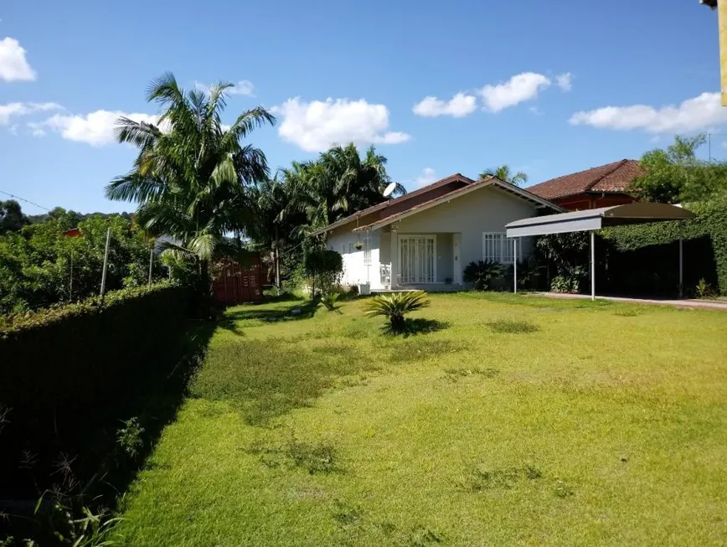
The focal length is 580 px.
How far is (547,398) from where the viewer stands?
7.09 meters

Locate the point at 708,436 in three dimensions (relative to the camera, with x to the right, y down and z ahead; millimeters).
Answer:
(3346, 1573, 5582)

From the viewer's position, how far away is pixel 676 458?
510cm

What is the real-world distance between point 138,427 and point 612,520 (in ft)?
15.5

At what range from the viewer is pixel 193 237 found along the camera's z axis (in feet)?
60.7

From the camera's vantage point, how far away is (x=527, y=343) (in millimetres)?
10656

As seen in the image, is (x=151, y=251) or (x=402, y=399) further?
(x=151, y=251)

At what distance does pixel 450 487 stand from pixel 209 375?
590cm

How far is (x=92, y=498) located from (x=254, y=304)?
21311 millimetres

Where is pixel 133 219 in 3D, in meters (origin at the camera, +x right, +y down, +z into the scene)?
(-7.23, -1.69, 18.12)

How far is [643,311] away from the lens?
45.8 ft

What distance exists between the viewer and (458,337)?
38.8ft

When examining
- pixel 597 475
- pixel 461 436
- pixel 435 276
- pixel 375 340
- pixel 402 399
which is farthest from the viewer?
pixel 435 276

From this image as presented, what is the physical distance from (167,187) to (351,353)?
413 inches

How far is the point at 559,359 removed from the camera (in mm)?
9242

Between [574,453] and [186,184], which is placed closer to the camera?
[574,453]

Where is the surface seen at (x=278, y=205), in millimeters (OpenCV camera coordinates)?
(-5434, -4336, 36844)

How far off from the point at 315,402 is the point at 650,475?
4.29 meters

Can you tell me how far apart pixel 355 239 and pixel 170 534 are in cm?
2161

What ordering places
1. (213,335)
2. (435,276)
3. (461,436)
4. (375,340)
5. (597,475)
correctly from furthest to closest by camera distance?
1. (435,276)
2. (213,335)
3. (375,340)
4. (461,436)
5. (597,475)

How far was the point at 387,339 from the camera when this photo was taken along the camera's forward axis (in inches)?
492

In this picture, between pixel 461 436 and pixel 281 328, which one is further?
pixel 281 328

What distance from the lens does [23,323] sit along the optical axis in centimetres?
559
